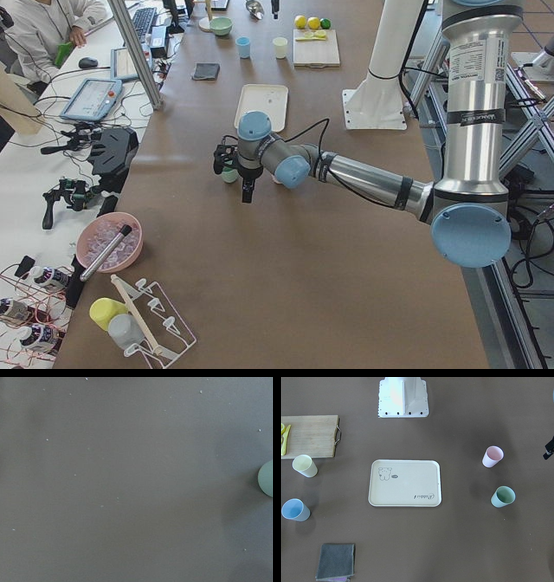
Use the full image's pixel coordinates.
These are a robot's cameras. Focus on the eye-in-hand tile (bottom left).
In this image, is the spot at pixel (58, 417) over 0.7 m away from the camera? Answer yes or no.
no
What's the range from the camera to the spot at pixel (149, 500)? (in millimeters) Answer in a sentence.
In camera coordinates, the spot at pixel (149, 500) has a depth of 343 mm.
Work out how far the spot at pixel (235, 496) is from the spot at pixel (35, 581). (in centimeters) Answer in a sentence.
The spot at pixel (235, 496) and the spot at pixel (35, 581) sit about 30.1 cm from each other.
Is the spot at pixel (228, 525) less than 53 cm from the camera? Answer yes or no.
yes
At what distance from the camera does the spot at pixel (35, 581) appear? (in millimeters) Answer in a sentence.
Along the camera's viewing axis, the spot at pixel (35, 581) is 314 mm out.
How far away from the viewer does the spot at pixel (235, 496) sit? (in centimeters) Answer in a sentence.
In this image, the depth of the spot at pixel (235, 496) is roughly 35.8 cm.
